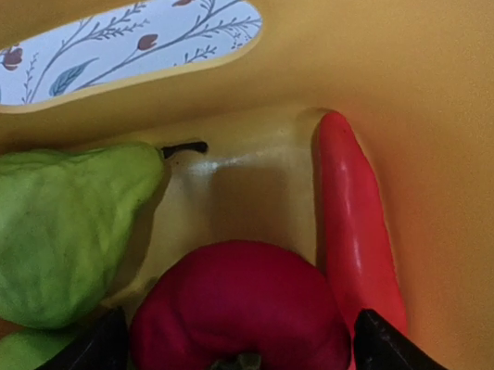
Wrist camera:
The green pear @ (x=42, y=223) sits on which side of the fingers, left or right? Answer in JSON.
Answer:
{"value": "left"}
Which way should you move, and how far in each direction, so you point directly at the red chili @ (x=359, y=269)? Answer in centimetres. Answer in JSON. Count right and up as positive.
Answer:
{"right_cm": 4.4, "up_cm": 0.6}
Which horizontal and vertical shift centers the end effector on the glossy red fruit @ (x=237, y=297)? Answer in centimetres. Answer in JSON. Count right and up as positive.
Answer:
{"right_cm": -0.1, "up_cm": 2.3}
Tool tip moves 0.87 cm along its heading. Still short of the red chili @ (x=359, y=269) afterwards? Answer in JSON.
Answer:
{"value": true}
